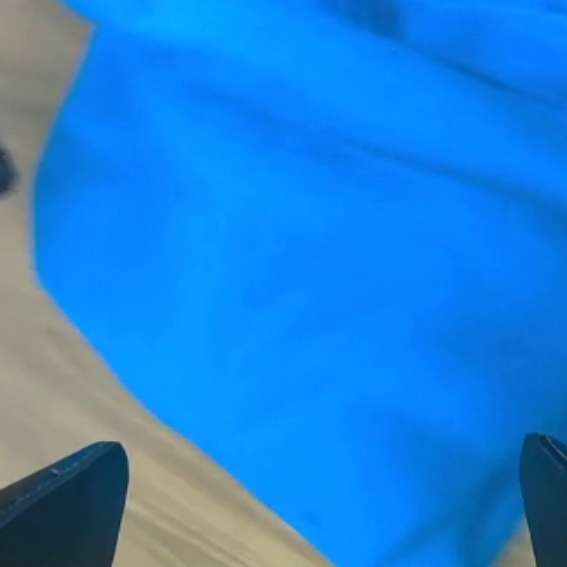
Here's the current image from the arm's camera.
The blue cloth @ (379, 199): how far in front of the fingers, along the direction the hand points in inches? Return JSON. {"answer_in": 3.9}
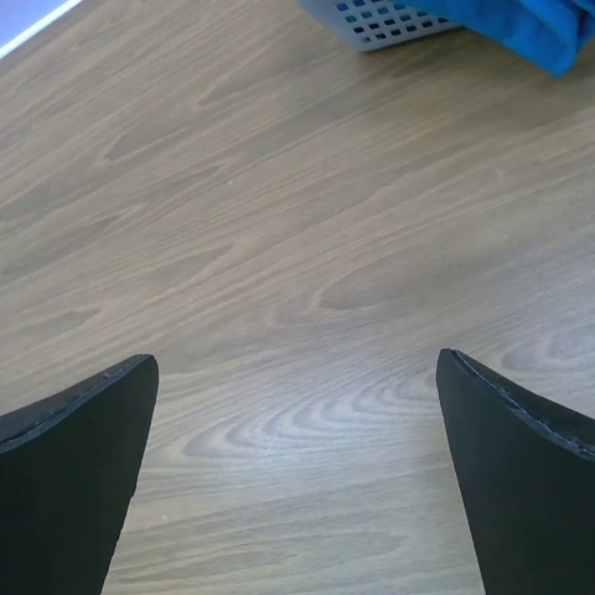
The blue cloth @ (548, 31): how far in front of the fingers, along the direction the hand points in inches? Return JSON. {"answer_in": 6.7}
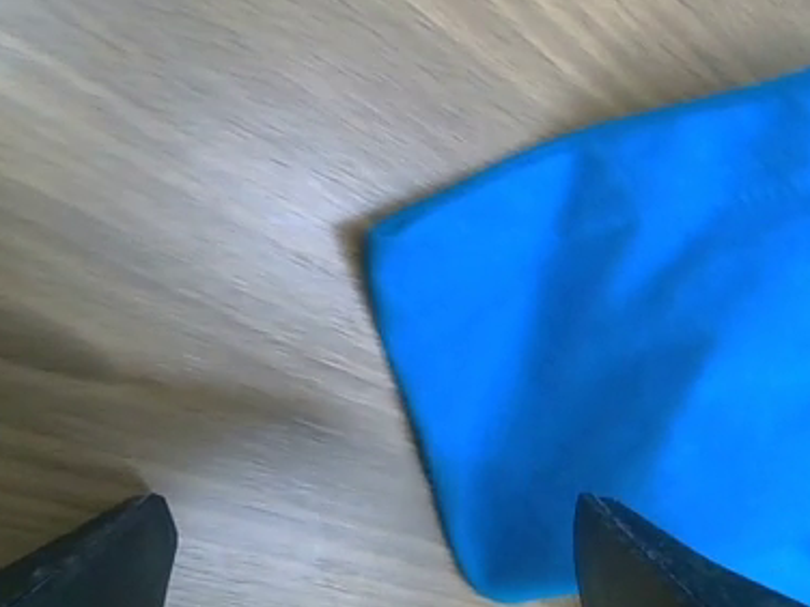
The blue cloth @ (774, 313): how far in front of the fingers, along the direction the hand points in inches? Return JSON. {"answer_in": 2.3}
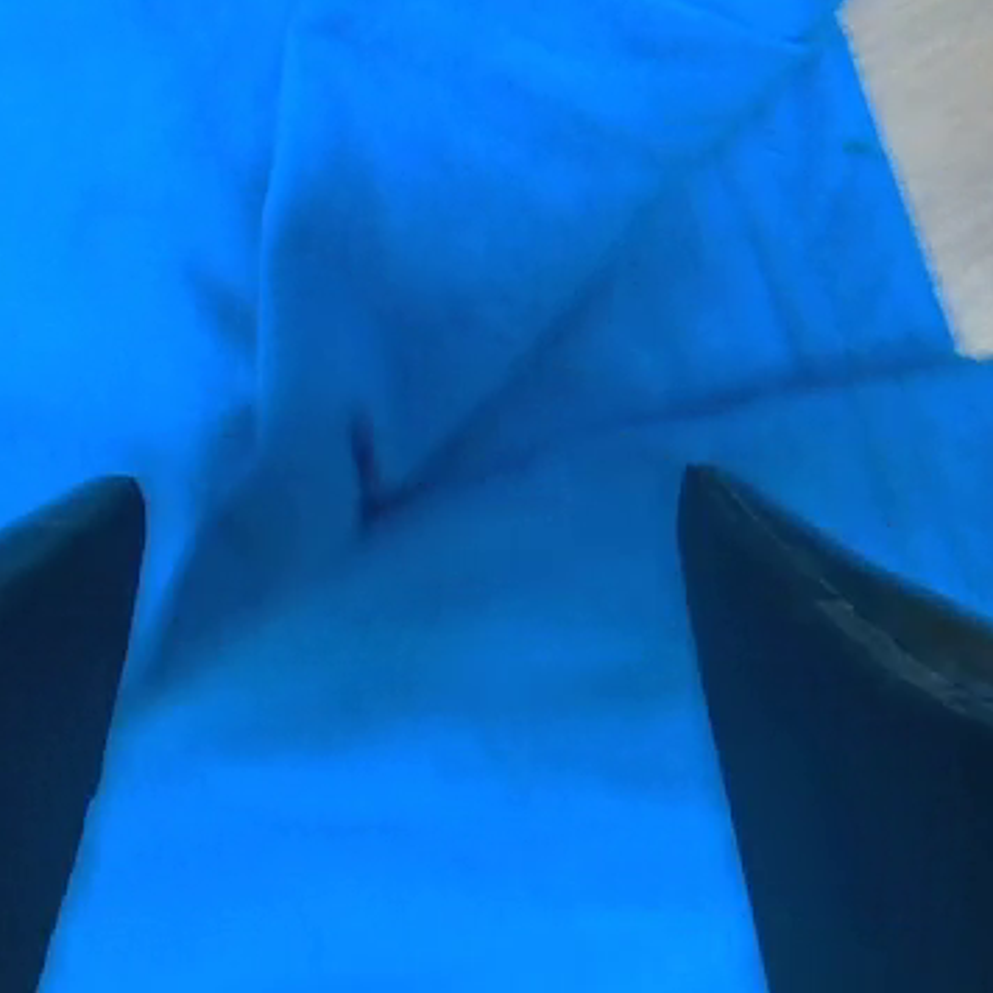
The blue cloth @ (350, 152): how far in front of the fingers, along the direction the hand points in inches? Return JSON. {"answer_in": 1.7}
